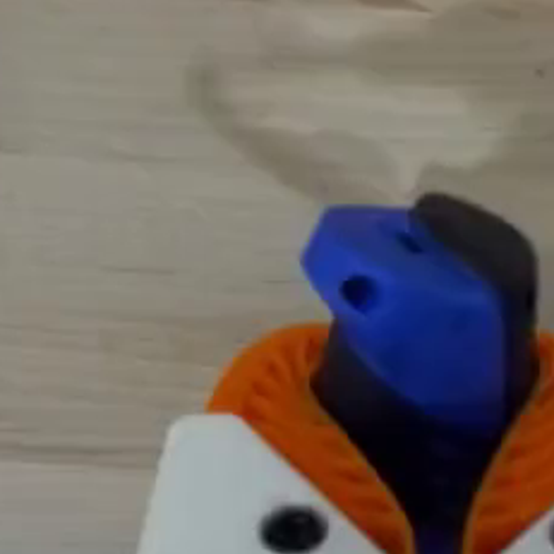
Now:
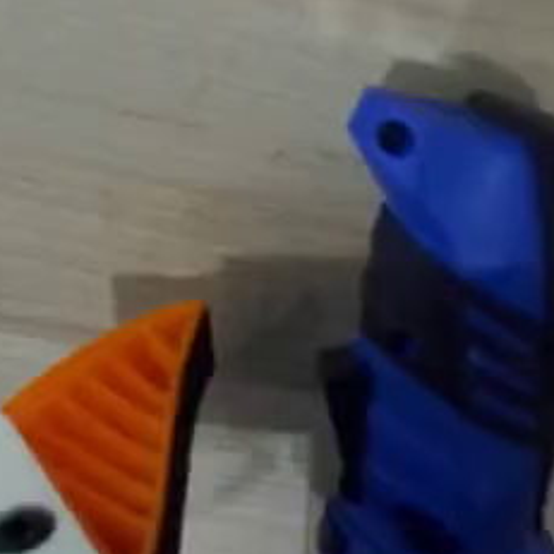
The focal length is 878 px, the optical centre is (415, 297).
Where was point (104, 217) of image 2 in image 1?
[105, 354]
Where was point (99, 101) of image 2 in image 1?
[98, 264]
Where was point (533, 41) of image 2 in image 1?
[414, 179]
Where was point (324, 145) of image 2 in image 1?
[270, 275]
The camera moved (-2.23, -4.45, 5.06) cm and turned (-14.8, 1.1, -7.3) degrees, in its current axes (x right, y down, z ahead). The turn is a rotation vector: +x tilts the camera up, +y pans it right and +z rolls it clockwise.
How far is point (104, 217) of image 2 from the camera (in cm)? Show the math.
Same point in image 1: (105, 354)
Lens distortion: small
With the camera's turn undone = (105, 354) rotated by (14.8, -1.1, 7.3) degrees = (88, 82)
Parallax in y = 82 − 217 = -135 px
Pixels from centre = 82 − 297 = -215 px
Depth = (focal length × move down − pixels from centre × move ahead) / parallax = (878 × (-4.45) − (-215) × 5.06) / (-135) = (-3907.1 − (-1087.9)) / (-135) = -2819.2 / (-135) = 20.9 cm
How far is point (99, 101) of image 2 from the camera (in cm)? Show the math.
Same point in image 1: (98, 264)
Lens distortion: small
With the camera's turn undone = (98, 264) rotated by (14.8, -1.1, 7.3) degrees = (84, -16)
Parallax in y = -16 − 101 = -117 px
Pixels from centre = -16 − 297 = -313 px
Depth = (focal length × move down − pixels from centre × move ahead) / parallax = (878 × (-4.45) − (-313) × 5.06) / (-117) = (-3907.1 − (-1583.78)) / (-117) = -2323.32 / (-117) = 19.9 cm
